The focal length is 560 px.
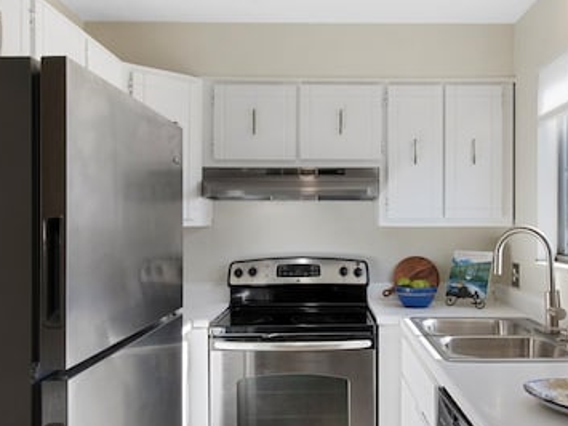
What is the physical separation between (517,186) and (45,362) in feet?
8.05

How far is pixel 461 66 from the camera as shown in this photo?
117 inches

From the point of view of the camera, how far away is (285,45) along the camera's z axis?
3.05m

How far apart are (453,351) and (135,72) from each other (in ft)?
6.48

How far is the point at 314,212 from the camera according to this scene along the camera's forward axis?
3109 millimetres

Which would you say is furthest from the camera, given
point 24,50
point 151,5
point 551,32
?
point 151,5

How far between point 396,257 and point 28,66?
236 cm

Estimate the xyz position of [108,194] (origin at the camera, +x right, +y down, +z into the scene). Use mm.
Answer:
(-364, -37, 1206)

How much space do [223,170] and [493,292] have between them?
5.27ft

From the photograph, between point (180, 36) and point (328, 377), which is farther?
point (180, 36)

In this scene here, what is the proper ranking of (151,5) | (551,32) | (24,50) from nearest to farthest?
(24,50), (551,32), (151,5)

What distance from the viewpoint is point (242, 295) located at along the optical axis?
3021mm

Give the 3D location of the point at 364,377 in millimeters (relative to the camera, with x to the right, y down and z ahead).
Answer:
(358, 727, 2432)

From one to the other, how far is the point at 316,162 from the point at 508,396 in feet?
5.84

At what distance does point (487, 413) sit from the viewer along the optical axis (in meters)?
1.19

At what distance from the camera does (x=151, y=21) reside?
10.2ft

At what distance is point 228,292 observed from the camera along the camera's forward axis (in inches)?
122

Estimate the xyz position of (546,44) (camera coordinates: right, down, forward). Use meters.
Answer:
(1.20, -0.77, 2.47)

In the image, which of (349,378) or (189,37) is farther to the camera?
(189,37)

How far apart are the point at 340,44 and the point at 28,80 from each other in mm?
2238

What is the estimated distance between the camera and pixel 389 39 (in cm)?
301

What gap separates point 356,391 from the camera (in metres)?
2.43
